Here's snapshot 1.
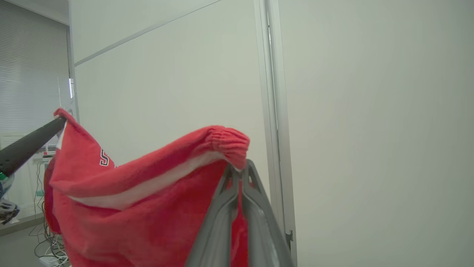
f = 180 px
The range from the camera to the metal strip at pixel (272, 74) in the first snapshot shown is 55.7 cm.
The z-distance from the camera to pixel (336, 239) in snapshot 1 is 49.4 cm.
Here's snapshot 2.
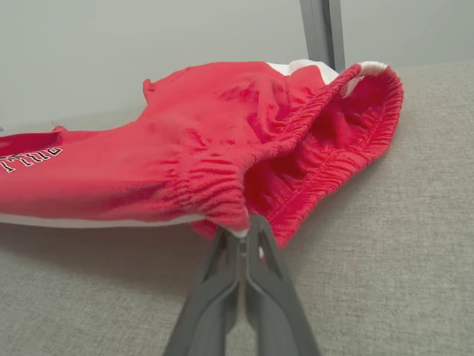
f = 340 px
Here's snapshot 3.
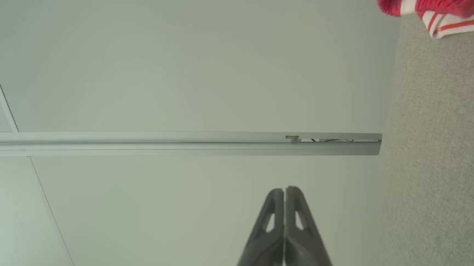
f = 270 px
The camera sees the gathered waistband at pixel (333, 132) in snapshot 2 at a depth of 19.8 cm.
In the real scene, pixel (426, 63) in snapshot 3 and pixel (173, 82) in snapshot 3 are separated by 61.2 cm, point to point.
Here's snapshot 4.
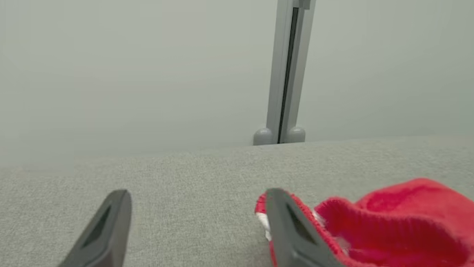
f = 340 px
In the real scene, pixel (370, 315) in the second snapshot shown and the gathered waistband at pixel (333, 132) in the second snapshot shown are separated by 10.4 cm, point to point.
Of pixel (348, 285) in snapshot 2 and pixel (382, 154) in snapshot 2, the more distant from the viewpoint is pixel (382, 154) in snapshot 2.
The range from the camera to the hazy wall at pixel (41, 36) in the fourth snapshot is 59.0 cm.
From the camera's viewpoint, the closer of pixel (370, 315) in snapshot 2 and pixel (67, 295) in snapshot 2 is pixel (370, 315) in snapshot 2.
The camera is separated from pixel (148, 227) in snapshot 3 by 91.5 cm.
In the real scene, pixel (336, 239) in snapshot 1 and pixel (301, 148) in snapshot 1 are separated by 26.8 cm, point to point.
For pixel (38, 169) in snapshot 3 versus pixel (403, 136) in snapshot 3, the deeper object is pixel (38, 169) in snapshot 3.
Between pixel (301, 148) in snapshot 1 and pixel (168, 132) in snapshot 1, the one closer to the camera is pixel (301, 148) in snapshot 1.
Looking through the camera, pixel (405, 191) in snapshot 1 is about 42.4 cm away.
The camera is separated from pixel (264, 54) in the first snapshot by 56.4 cm.
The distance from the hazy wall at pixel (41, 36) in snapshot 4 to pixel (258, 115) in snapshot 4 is 43.8 cm.
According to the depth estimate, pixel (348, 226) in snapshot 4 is 19.1 cm from the camera.
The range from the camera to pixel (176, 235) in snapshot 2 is 19.5 cm.
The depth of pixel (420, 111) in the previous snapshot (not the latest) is 25.6 cm.
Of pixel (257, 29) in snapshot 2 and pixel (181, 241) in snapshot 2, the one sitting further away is pixel (257, 29) in snapshot 2.
